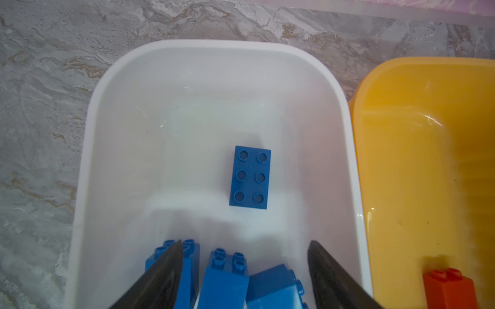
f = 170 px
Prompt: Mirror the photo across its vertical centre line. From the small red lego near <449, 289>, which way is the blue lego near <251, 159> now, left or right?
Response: right

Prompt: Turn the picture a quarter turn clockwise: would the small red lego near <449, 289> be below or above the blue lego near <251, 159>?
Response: below

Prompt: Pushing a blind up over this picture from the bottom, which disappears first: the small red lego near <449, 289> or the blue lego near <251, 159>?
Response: the small red lego

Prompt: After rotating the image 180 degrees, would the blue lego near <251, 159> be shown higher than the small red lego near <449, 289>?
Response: no

